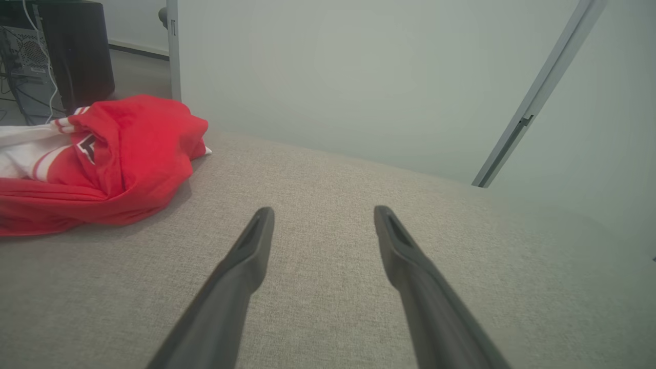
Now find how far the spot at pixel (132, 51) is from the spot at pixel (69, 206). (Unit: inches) 108.2 in
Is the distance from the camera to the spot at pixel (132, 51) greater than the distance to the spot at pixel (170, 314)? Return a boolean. true
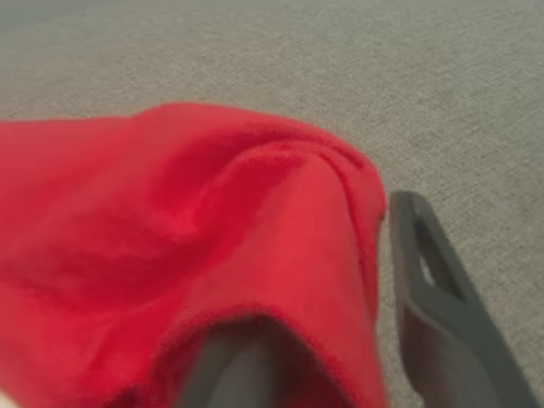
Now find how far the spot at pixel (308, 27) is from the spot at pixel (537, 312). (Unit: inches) 7.9 in
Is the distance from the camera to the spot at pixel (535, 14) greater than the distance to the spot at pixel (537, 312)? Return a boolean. true
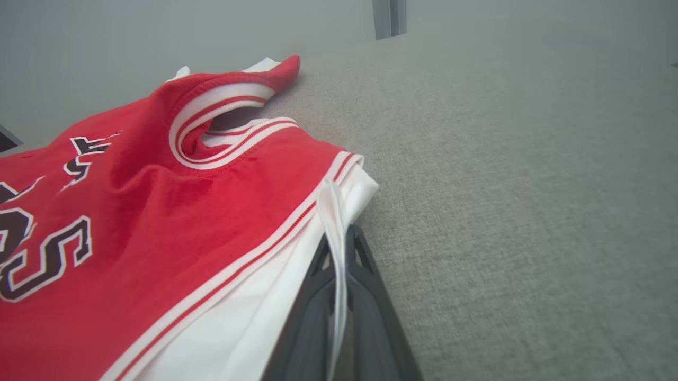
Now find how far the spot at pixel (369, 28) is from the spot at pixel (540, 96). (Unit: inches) 19.0 in
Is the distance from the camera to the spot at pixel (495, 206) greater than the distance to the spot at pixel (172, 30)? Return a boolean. false
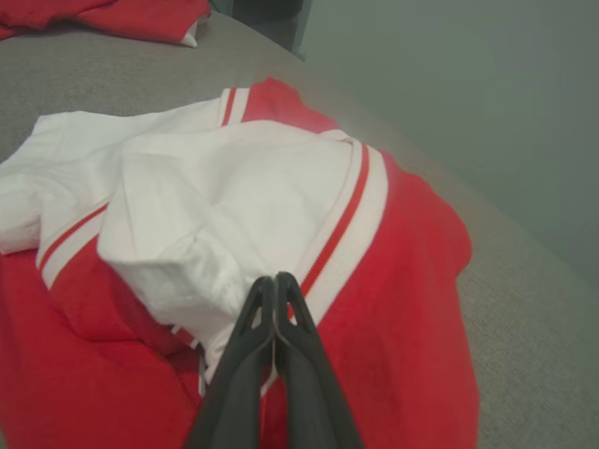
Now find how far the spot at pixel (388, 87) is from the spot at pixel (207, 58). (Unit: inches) 15.7 in
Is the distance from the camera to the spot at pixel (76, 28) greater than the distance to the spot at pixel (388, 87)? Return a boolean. false
